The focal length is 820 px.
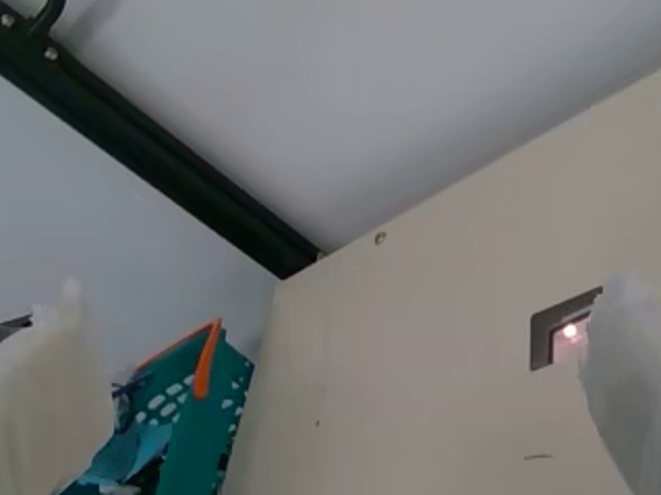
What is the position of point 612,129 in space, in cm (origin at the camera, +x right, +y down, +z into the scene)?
(22.6, -9.4, 65.0)

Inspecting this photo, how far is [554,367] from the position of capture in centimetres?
55.3

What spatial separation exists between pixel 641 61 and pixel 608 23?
46mm

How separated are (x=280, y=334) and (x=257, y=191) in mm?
164

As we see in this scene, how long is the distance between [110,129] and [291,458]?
38.0 centimetres

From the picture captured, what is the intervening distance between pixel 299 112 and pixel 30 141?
1.045 ft

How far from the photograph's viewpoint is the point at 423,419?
0.62 m

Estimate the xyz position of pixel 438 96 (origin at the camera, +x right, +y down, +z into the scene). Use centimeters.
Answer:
(10.2, -14.0, 77.9)

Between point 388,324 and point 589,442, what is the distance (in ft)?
0.89

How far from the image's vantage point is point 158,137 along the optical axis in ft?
2.84

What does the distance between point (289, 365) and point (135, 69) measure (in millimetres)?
328

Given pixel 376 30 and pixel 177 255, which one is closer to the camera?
pixel 376 30

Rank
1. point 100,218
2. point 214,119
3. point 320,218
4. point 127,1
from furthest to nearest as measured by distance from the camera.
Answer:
point 100,218, point 320,218, point 214,119, point 127,1

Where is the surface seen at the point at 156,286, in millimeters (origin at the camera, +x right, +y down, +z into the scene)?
(-227, 54, 1091)

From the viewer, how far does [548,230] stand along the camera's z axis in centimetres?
63.9

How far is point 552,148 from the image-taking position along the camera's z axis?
2.293 feet

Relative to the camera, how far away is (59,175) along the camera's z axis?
3.178 ft

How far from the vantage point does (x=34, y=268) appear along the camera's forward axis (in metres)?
1.11

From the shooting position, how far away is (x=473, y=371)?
24.12 inches

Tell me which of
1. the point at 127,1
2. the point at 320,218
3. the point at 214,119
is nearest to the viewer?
the point at 127,1

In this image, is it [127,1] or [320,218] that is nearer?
[127,1]

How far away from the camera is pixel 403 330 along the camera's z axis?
0.71 metres

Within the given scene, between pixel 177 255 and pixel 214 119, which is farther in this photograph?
pixel 177 255
